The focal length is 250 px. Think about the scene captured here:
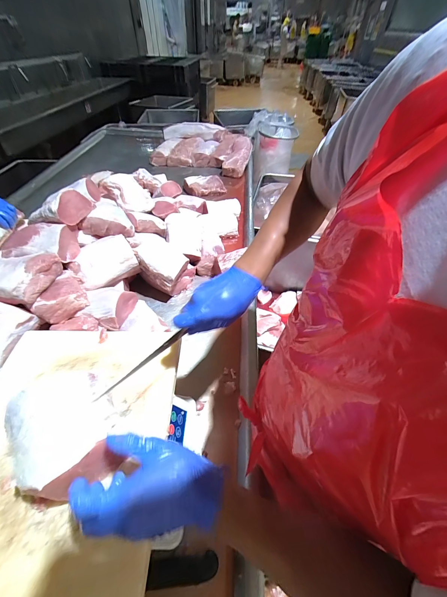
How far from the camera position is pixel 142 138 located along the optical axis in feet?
6.411

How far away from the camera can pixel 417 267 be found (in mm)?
159

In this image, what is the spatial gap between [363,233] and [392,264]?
4.0 centimetres

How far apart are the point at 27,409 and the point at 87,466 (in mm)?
110

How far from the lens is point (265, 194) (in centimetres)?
159.0

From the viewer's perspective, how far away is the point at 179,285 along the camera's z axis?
2.545 feet

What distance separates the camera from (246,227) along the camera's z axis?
40.35 inches

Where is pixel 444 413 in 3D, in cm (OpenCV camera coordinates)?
(11.2, 5.8, 12.5)

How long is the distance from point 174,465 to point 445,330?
0.273 m

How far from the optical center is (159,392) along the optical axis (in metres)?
0.407

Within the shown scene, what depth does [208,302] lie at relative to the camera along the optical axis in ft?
1.182

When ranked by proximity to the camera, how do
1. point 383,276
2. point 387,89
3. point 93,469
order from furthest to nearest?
1. point 93,469
2. point 387,89
3. point 383,276

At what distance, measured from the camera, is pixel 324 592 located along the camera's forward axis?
224 millimetres

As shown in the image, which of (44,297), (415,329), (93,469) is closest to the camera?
(415,329)

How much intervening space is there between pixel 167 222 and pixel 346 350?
2.541ft

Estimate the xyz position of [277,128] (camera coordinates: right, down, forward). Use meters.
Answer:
(0.496, -1.567, 2.277)

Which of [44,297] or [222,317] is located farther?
[44,297]

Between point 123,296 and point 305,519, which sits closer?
point 305,519

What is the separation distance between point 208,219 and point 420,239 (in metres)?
0.893

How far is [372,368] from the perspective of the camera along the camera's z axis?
16.9 centimetres

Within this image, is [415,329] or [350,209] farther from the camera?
[350,209]

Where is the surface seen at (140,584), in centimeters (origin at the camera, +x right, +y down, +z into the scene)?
(-9.3, 31.9, 27.5)

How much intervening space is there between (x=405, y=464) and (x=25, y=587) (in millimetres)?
404
